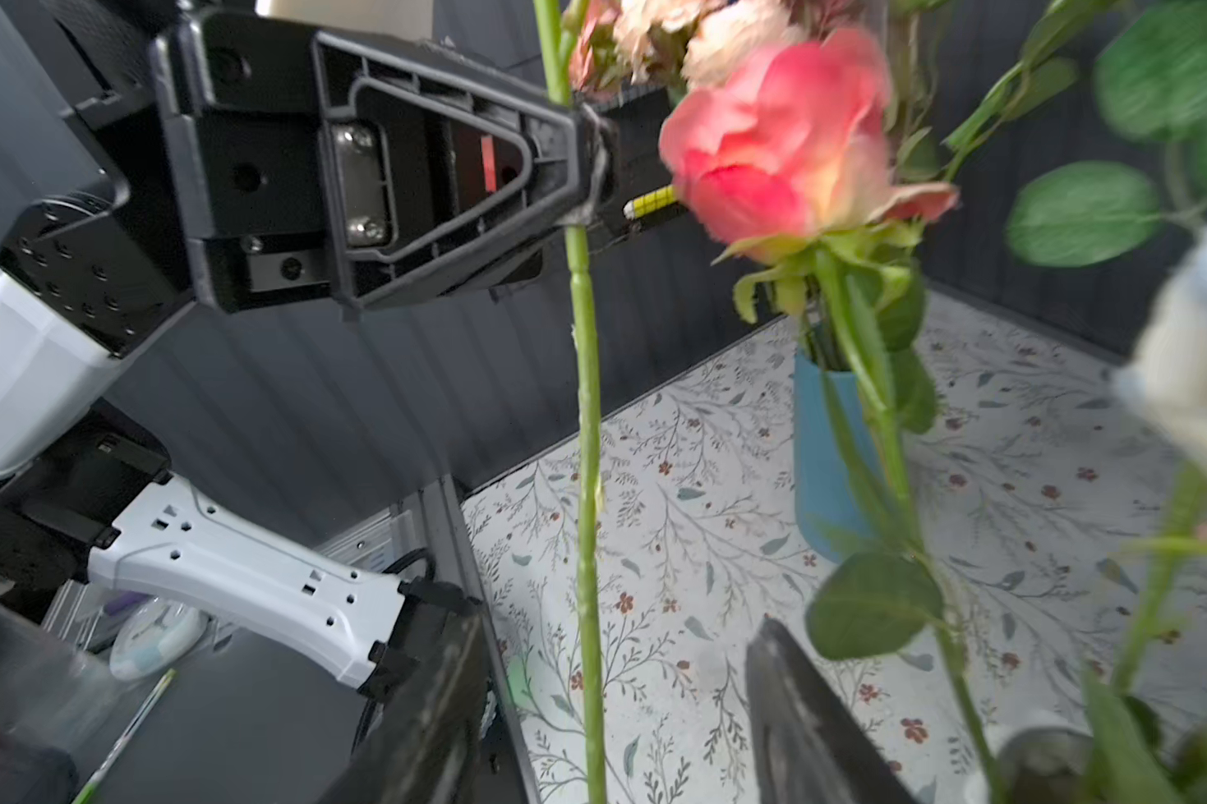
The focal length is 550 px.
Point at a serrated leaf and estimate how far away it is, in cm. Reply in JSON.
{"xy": [1087, 213], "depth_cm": 17.0}
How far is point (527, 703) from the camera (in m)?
0.501
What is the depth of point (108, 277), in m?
0.218
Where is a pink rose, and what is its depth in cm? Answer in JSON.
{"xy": [775, 148], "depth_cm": 14.9}
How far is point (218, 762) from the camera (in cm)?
53.2
